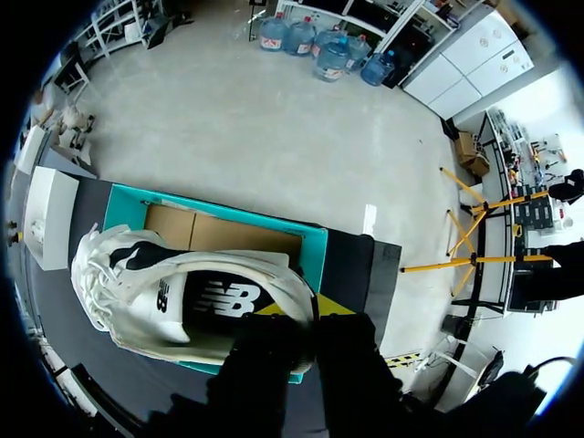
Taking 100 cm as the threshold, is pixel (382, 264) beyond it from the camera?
No.
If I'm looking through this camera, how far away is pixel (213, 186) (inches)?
44.0 in.
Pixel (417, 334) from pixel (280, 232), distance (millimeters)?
1845 mm.
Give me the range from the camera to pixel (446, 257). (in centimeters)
159.0 cm.
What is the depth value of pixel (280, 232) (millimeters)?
425 mm.
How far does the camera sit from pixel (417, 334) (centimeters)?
141.1 cm.
